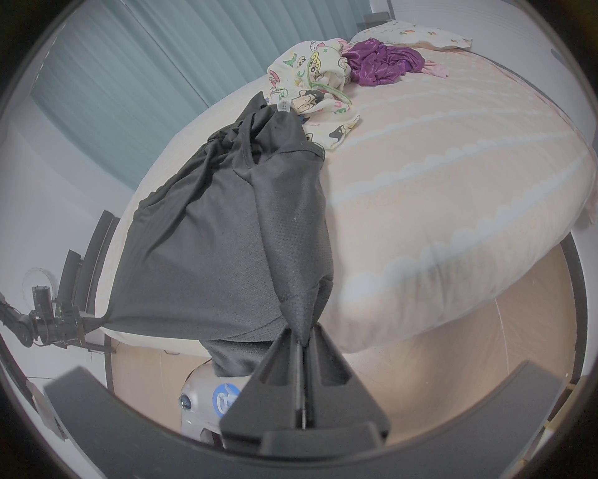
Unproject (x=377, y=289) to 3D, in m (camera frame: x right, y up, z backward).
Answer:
(0.053, -0.034, -0.100)

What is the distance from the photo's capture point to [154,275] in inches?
6.93

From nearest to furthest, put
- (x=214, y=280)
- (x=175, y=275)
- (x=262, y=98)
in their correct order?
(x=214, y=280)
(x=175, y=275)
(x=262, y=98)

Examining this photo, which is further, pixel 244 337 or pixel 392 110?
pixel 392 110

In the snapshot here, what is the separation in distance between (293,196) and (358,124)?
0.16 m

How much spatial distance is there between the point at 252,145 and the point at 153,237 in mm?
228

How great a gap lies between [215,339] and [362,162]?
0.692 feet

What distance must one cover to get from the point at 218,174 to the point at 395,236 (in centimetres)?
25.0

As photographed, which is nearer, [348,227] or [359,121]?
[348,227]

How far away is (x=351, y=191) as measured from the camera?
13.5 centimetres

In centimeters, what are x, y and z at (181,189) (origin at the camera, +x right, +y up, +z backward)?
(-22.7, 9.6, -26.0)

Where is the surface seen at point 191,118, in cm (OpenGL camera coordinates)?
(-104.2, 117.2, -113.8)

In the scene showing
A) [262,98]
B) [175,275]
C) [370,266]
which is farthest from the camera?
[262,98]

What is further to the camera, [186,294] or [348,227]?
[186,294]

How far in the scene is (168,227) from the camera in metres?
0.21

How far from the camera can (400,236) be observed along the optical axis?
104mm

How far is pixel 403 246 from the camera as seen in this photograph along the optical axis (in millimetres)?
101

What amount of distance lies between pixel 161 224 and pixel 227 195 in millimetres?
158

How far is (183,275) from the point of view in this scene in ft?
0.52

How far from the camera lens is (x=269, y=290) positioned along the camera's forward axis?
0.12m

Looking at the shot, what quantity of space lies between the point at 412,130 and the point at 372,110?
78mm

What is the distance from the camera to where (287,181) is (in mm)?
117

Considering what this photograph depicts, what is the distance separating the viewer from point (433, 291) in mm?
88
